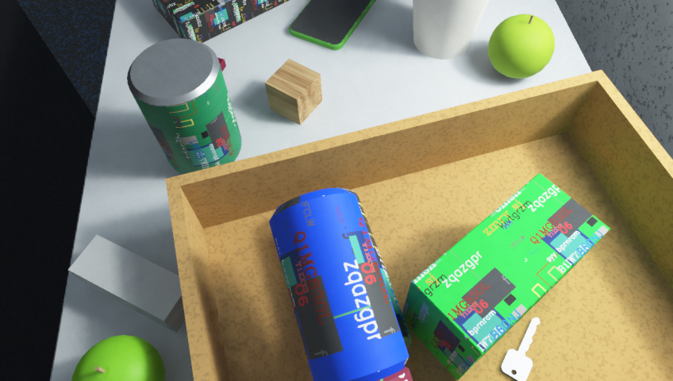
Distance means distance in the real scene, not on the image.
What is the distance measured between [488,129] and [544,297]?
0.150 meters

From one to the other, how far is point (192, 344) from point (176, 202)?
4.34 inches

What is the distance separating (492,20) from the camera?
58.8 cm

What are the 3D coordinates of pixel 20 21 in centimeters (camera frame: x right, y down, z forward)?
(-57.8, -31.0, 92.6)

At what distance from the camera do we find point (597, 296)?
41.1 centimetres

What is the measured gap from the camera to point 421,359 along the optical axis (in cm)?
38.8

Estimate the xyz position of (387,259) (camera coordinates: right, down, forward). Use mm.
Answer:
(44, 58, 432)

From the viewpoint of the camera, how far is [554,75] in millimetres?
541

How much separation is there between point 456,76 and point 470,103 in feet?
0.420

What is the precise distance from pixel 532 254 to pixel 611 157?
0.541 feet

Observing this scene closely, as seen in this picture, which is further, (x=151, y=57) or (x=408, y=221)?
(x=408, y=221)

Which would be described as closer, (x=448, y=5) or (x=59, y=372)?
(x=59, y=372)

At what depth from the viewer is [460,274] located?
337mm

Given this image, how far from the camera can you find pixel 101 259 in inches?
15.98

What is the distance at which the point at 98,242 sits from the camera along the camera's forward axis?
1.358ft

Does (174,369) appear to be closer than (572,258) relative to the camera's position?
No

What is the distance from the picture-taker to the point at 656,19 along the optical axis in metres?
0.734
